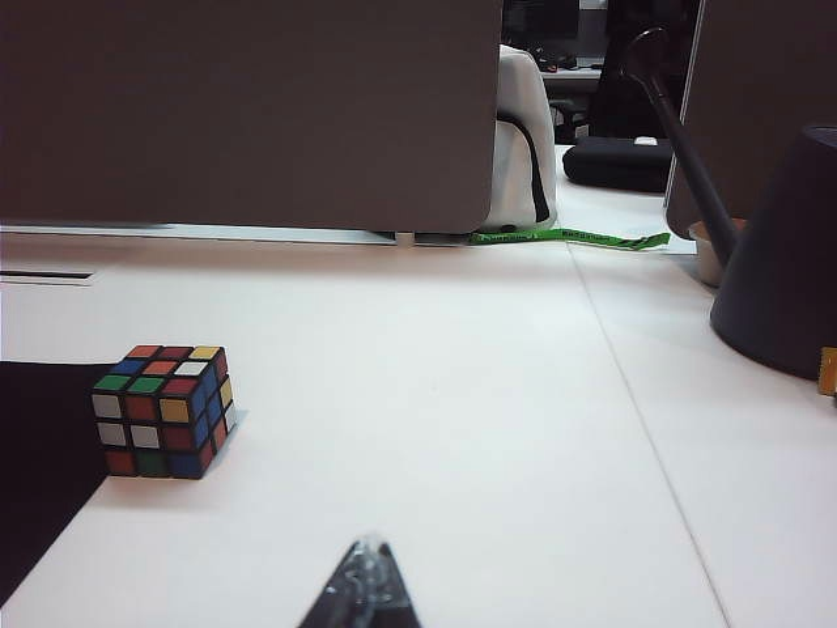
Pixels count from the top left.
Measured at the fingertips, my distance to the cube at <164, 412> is 276 mm.
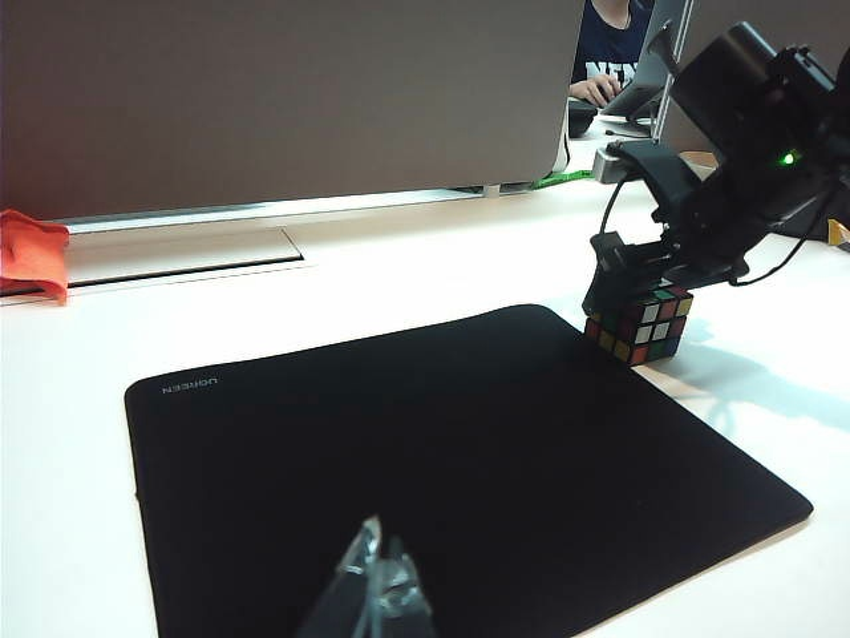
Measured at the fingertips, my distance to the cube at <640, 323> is 419 mm.
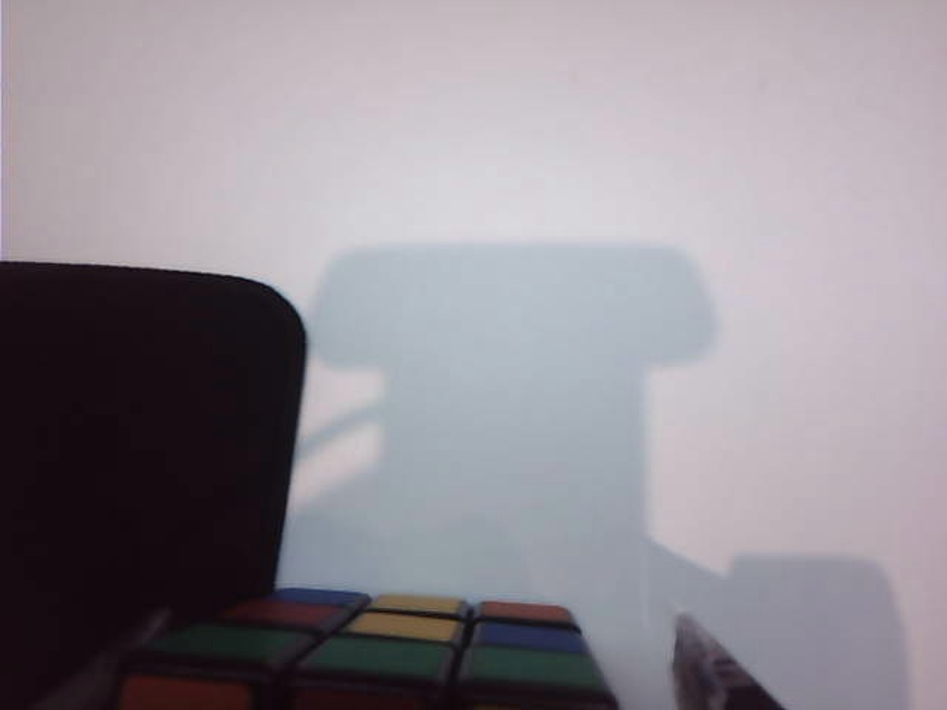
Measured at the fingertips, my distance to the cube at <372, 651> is 9 mm.
